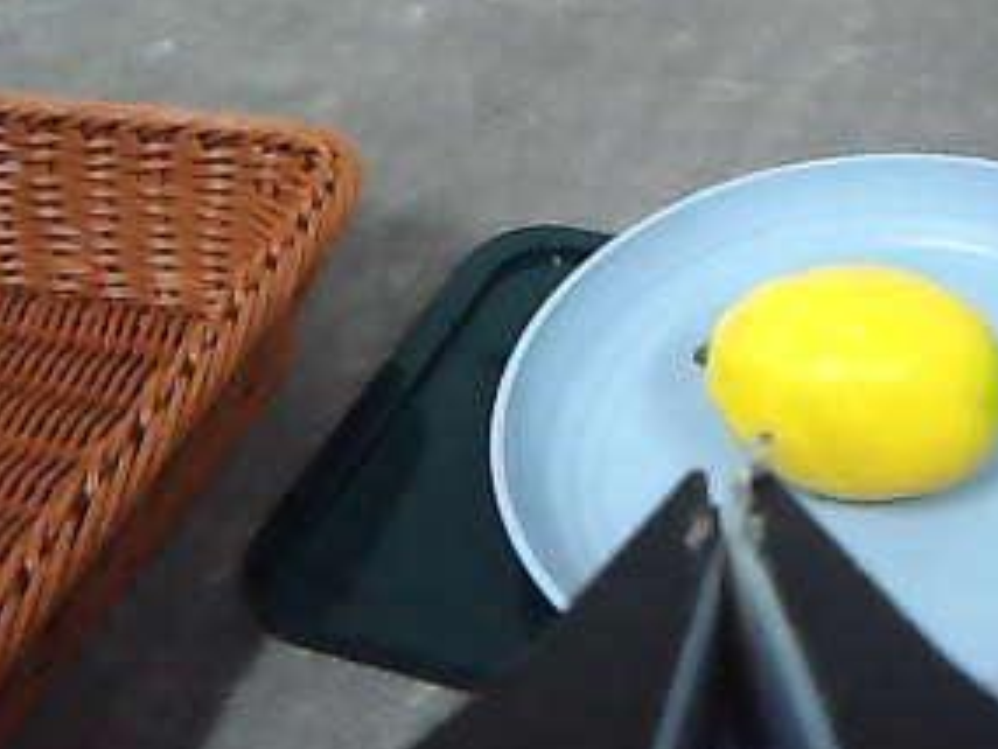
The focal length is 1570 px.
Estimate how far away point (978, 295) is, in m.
0.446
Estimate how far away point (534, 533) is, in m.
0.378
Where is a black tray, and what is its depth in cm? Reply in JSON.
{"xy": [383, 561], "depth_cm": 40.0}
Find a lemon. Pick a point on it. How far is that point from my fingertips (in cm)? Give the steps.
Where the fingertips would meet: pixel (737, 587), depth ≈ 12.3 cm
Lemon: pixel (863, 379), depth ≈ 36.8 cm
Ahead = object depth - fingertip depth = 36.8 - 12.3 = 24.5 cm
Right of the fingertips ≈ 3.1 cm
Down from the fingertips ≈ 1.0 cm
Distance = √(ahead² + right² + down²) = √(24.5² + 3.1² + 1.0²) = 24.7 cm
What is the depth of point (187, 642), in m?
0.391
